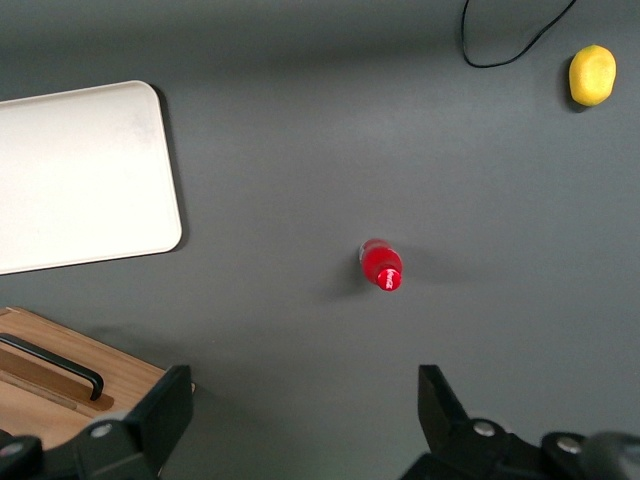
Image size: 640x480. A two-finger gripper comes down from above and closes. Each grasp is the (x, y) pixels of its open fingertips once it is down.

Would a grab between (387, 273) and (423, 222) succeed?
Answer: No

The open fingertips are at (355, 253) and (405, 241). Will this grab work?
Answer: No

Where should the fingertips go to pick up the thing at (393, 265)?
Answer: [[361, 278], [411, 267]]

